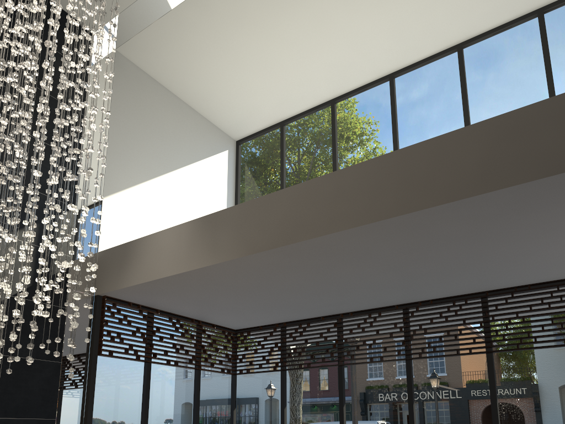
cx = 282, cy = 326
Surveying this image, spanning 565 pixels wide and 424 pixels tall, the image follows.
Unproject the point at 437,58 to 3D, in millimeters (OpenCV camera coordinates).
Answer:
(1932, -3333, 5918)

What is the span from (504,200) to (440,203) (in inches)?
15.5

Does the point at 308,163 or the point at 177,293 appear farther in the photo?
the point at 308,163

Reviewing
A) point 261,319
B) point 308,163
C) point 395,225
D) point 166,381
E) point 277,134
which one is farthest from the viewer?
point 277,134

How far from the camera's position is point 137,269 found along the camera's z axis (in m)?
4.82

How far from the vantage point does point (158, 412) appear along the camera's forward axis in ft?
18.7

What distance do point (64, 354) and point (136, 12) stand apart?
387 cm

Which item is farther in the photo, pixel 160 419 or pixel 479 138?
pixel 160 419

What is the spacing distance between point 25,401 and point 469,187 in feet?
13.6

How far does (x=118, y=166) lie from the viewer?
5.66 metres

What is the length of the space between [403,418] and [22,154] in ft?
14.4

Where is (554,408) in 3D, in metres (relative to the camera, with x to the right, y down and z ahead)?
(2.60, 0.79, 4.55)

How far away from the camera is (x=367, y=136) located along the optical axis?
6309mm

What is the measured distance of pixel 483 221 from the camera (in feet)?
11.0

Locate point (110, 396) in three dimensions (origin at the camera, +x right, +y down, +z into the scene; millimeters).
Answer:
(-1872, 763, 5166)

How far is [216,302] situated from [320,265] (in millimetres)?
1647

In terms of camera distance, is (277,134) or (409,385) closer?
(409,385)

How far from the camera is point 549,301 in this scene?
4736 mm

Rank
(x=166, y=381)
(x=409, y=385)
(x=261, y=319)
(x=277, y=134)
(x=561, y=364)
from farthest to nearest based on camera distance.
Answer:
1. (x=277, y=134)
2. (x=261, y=319)
3. (x=166, y=381)
4. (x=409, y=385)
5. (x=561, y=364)

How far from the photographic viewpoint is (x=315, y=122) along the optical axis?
6846 mm

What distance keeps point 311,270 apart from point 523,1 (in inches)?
155

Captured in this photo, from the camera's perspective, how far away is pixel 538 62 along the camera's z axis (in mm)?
5210

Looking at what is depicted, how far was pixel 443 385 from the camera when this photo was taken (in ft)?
17.0
